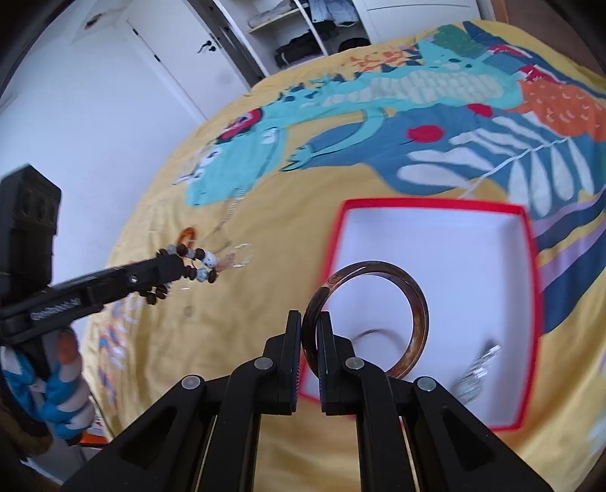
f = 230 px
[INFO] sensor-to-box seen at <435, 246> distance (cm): 22.1
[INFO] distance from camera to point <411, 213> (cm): 23.1
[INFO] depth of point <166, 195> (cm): 64.7
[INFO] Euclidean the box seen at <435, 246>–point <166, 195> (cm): 76.2
